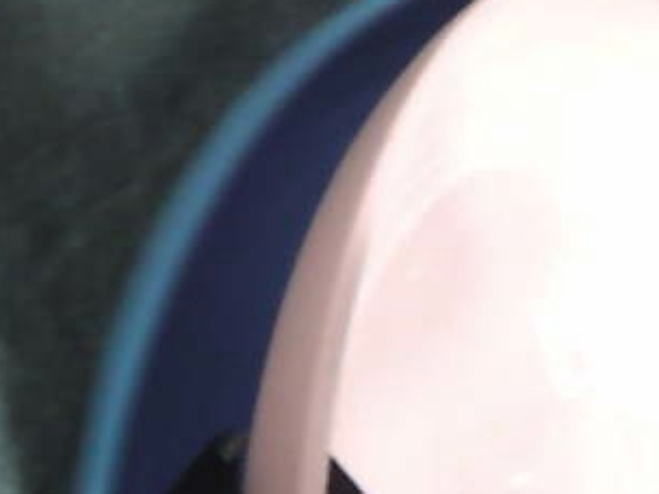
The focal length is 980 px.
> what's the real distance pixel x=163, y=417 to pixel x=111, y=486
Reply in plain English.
About 1.4 centimetres.
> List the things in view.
pale pink dish, blue dish, dark surface
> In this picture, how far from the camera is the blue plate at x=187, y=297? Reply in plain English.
16.9 centimetres.
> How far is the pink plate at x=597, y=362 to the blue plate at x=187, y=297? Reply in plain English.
Roughly 8.9 centimetres.
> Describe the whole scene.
A pale pink, plate-like dish fills the right side of a blurry close-up, its surface washed out by bright light. Behind it is a dark blue dish with a lighter blue rim, and a dark, greenish-grey surface shows at the left. Small black parts, possibly gripper tips, poke in at the bottom edge.
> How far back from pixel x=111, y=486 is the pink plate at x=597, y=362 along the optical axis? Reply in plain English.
Close to 4.6 centimetres.
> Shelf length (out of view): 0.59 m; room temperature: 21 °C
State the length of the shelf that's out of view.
The shelf is 0.59 m long.
